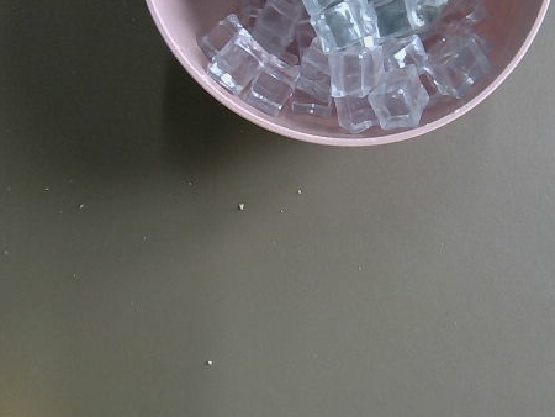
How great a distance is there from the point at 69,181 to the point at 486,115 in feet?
0.88

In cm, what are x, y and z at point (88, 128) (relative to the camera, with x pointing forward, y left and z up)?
(36.7, 11.8, 5.0)

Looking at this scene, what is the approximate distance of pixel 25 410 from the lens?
14.55 inches

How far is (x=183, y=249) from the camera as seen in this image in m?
0.37

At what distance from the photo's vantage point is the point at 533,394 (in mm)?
361

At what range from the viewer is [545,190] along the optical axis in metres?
0.36

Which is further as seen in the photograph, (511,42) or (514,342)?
(514,342)

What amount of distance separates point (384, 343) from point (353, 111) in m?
0.15

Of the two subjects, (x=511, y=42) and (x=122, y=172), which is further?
(x=122, y=172)

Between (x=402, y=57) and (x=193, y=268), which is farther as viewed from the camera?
(x=193, y=268)

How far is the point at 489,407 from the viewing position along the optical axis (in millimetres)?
362

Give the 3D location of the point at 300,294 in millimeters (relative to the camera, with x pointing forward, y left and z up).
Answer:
(365, -15, -55)

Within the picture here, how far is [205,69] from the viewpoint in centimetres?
29.0

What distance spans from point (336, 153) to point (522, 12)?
0.14 metres

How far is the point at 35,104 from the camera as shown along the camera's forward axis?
368 millimetres

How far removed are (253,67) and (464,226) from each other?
17.1cm

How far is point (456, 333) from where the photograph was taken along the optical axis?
1.189 ft

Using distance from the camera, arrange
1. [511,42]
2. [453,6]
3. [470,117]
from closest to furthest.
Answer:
[511,42] < [453,6] < [470,117]

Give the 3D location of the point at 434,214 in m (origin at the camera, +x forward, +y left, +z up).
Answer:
(0.362, -0.101, -0.004)

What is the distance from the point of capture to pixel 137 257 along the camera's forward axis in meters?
0.37

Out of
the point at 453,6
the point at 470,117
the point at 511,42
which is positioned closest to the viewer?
the point at 511,42

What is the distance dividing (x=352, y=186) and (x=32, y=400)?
24.1 cm

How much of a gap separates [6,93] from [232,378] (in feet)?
0.75
